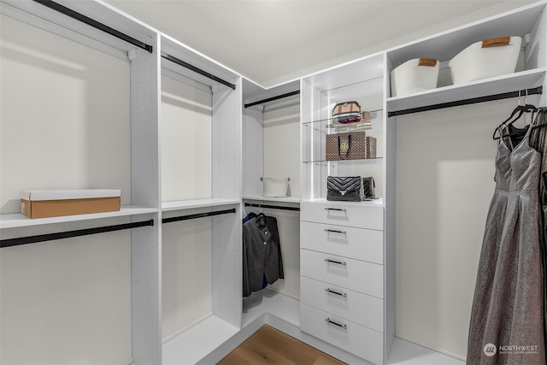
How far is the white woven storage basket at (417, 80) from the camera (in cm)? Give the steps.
Opposite edges: (390, 82), (439, 69)
True size ≈ 31.7 cm
Size in the image = sqrt((439 - 390)^2 + (82 - 69)^2) = 51 px
Focal length ≈ 250 px
Depth = focal length * true size / size in the image = 250 * 31.7 / 51 = 155.4 cm
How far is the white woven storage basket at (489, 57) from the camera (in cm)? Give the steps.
Opposite edges: (448, 65), (520, 51)
True size ≈ 38.8 cm
Size in the image = sqrt((520 - 448)^2 + (65 - 51)^2) = 73 px
Depth = focal length * true size / size in the image = 250 * 38.8 / 73 = 132.9 cm
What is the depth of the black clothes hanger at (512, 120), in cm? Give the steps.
Opposite edges: (492, 136), (535, 106)
True size ≈ 28.1 cm
Size in the image = sqrt((535 - 492)^2 + (136 - 106)^2) = 52 px
Depth = focal length * true size / size in the image = 250 * 28.1 / 52 = 135.1 cm
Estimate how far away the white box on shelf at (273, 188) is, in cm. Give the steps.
Opposite edges: (260, 180), (289, 180)
True size ≈ 26.0 cm
Size in the image = 289 - 260 = 29 px
Depth = focal length * true size / size in the image = 250 * 26.0 / 29 = 224.1 cm
